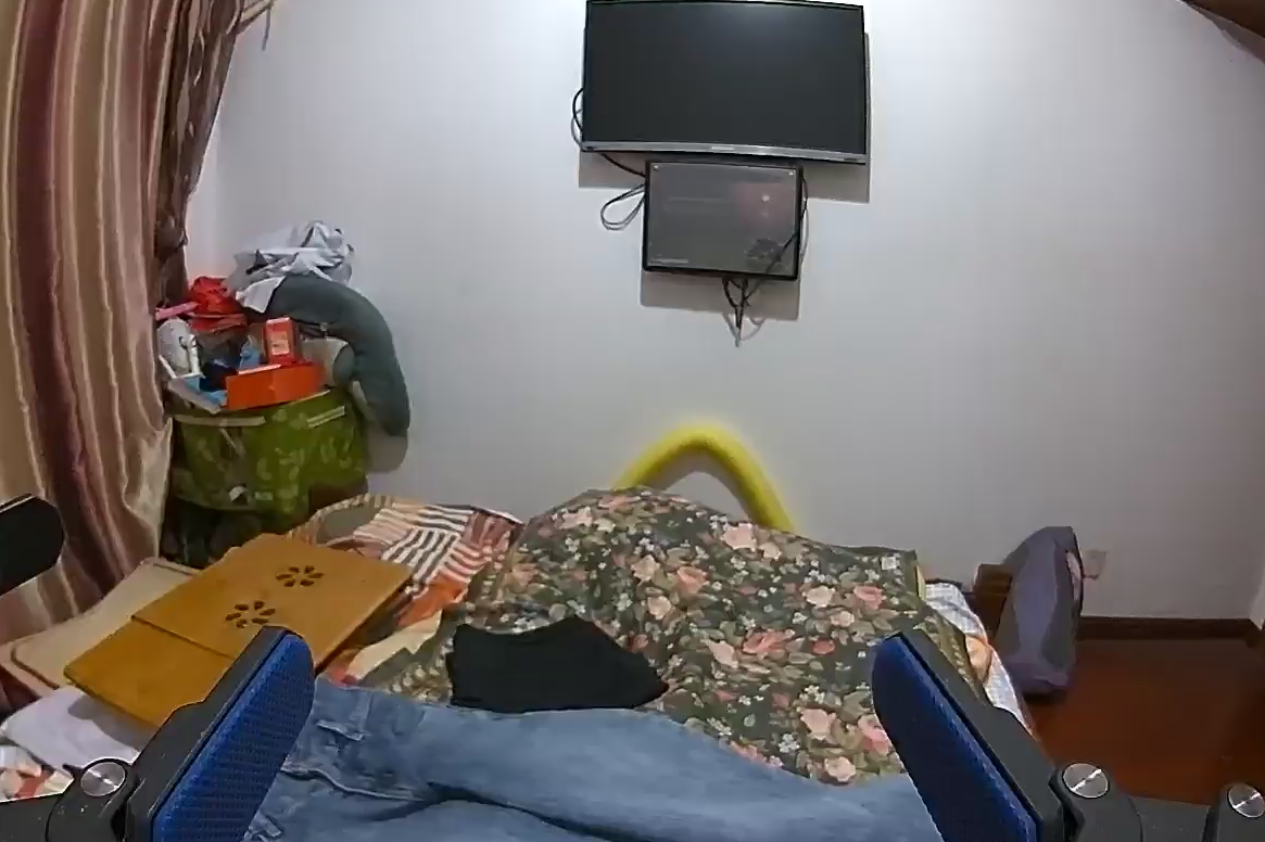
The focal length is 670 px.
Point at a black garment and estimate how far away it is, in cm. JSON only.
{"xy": [569, 664], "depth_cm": 78.1}
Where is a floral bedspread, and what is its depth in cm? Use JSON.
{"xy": [757, 625], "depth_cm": 85.6}
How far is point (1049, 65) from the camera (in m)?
1.257
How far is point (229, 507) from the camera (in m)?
1.703
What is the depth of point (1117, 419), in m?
1.457
